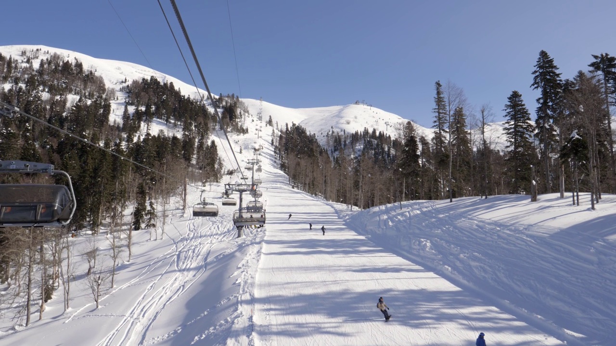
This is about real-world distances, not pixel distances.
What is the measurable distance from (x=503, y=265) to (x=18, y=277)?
131 ft

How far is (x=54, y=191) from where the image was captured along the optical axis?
21.7 ft

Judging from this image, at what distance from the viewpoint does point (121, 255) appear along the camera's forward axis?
33.4 meters

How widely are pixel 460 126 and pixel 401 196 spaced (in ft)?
89.3

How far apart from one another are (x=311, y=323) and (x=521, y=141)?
37829 mm

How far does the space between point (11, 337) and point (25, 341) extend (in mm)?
2837

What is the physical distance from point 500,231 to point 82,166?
52966 mm

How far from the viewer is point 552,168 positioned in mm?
42281

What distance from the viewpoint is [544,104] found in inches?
1185

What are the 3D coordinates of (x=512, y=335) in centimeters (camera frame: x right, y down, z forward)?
(774, 614, 1069)

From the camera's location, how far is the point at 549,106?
29984 mm

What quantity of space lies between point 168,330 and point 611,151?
38710 mm

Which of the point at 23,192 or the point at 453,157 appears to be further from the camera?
the point at 453,157

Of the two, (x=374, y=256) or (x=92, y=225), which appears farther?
(x=92, y=225)

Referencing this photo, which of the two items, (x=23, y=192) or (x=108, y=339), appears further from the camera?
(x=108, y=339)

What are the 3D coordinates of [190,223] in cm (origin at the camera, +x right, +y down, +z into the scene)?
(-1722, 746, 4153)

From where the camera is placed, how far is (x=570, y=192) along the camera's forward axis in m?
28.3

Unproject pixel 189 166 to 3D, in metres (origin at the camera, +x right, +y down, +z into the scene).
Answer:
(-30.88, -1.69, 73.56)

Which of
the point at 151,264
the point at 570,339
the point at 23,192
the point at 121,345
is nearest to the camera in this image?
the point at 23,192

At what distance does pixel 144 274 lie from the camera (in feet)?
90.0

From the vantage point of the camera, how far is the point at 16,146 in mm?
36656

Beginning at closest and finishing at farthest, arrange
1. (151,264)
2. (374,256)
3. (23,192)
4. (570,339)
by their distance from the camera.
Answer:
(23,192) < (570,339) < (374,256) < (151,264)

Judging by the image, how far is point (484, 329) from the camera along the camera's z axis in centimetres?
1113
